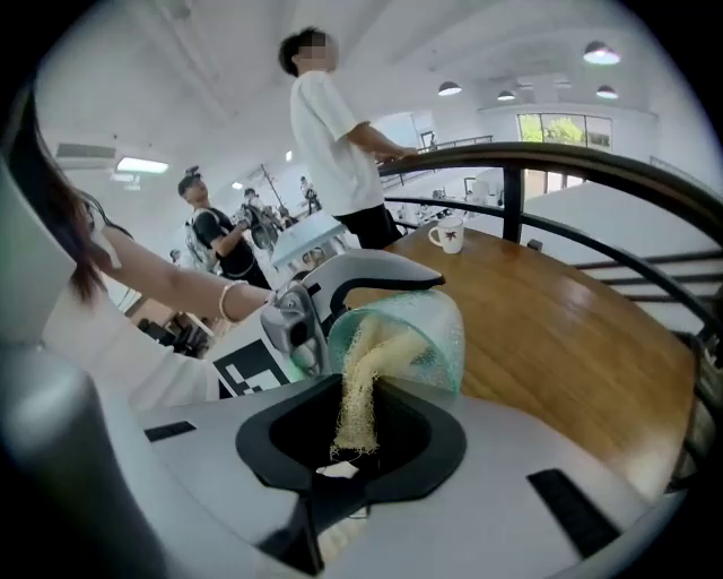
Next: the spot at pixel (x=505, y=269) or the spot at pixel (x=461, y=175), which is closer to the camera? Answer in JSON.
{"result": "spot at pixel (x=505, y=269)"}
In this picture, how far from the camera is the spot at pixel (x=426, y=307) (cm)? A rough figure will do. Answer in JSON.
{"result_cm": 11}
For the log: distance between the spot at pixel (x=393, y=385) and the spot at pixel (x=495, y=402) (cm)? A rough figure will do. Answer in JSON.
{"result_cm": 25}
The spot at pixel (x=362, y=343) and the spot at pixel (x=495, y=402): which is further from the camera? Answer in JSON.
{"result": "spot at pixel (x=495, y=402)"}
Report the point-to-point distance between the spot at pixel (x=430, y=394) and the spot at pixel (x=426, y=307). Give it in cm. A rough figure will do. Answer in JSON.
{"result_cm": 6}
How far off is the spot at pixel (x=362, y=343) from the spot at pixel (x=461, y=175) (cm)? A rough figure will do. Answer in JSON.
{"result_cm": 529}
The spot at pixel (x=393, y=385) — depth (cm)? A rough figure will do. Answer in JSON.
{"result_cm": 8}
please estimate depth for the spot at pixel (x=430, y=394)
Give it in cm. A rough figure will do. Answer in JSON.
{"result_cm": 7}
